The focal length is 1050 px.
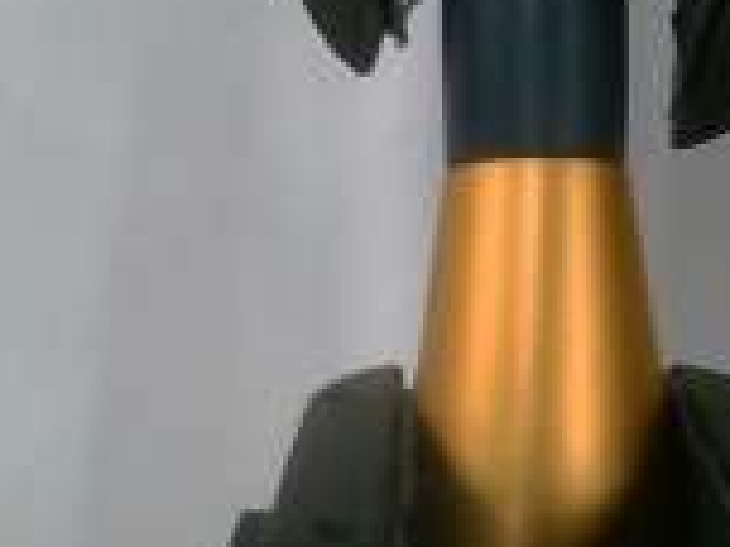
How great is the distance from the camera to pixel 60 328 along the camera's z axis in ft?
0.540

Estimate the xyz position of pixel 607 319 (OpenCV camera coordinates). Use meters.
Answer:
(0.019, 0.004, 0.082)

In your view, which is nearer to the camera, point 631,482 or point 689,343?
point 631,482

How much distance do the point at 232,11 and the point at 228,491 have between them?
7.7 cm

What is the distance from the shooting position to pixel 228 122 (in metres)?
0.172

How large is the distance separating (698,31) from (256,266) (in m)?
0.084

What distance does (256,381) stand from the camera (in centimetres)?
16.4

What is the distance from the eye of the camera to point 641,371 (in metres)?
0.083

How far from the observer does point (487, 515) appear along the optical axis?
0.079 meters

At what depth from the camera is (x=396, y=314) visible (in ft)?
0.545

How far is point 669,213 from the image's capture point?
0.558ft

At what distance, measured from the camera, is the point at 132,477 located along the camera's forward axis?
160mm

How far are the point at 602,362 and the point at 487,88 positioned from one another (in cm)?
2.4

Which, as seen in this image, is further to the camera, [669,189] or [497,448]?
[669,189]

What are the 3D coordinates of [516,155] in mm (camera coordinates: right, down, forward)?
(12, -9, 83)

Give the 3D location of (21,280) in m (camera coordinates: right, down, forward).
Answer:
(-0.053, 0.002, 0.166)

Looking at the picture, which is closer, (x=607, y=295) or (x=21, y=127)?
(x=607, y=295)

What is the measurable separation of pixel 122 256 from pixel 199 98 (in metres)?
0.028

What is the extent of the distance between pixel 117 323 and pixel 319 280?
3.2 cm

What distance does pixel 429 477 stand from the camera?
0.083 meters
